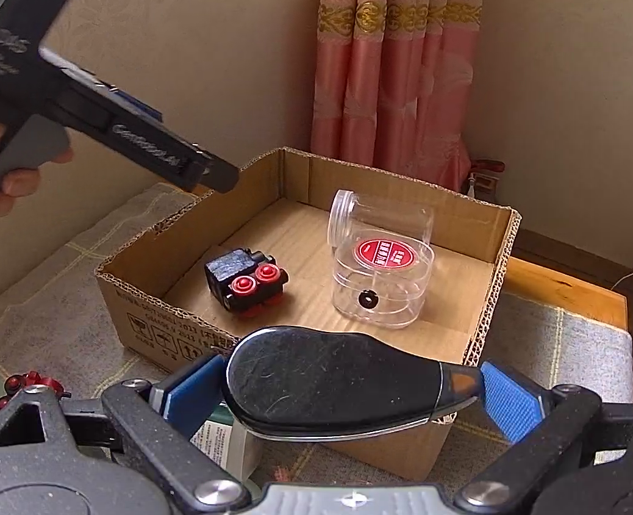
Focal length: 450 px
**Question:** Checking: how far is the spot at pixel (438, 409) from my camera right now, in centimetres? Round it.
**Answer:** 12 centimetres

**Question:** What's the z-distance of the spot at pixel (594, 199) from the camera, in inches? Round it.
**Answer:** 47 inches

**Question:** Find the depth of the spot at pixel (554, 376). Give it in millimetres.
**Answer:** 321 millimetres

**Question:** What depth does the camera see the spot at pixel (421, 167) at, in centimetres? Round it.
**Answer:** 102 centimetres

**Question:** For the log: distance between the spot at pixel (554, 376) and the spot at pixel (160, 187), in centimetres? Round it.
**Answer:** 48 centimetres

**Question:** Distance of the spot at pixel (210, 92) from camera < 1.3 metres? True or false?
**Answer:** True

